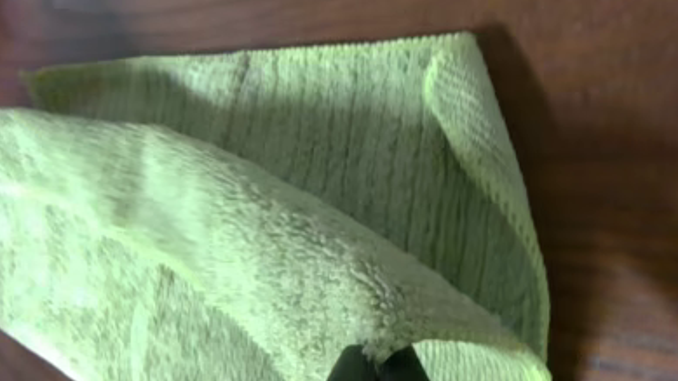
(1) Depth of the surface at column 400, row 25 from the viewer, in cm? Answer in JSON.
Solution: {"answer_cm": 17.3}
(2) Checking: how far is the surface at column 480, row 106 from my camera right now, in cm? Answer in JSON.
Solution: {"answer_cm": 14.2}
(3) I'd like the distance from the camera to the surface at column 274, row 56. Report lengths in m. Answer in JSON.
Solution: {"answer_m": 0.205}
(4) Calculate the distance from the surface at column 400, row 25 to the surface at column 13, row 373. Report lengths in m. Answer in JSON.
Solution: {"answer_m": 0.296}
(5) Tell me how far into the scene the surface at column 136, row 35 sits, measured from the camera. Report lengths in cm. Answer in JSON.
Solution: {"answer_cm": 28.2}
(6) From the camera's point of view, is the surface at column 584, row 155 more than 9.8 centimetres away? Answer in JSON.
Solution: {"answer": true}
